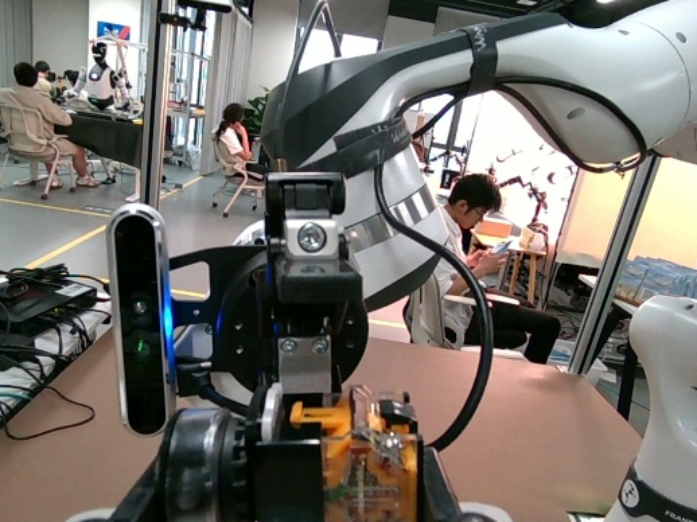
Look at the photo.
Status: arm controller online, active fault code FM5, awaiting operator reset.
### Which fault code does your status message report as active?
FM5

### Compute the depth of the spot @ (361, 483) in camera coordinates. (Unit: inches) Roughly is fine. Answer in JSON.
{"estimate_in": 5}

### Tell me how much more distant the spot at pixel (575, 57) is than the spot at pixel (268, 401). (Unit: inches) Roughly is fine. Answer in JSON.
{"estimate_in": 11}

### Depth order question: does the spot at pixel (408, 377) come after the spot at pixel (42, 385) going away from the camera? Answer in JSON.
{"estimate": true}

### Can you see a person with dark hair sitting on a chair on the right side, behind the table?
Yes

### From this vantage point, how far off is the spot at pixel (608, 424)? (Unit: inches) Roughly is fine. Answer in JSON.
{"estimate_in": 48}

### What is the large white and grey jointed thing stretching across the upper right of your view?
A robot arm

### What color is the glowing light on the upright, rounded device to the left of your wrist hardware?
Blue

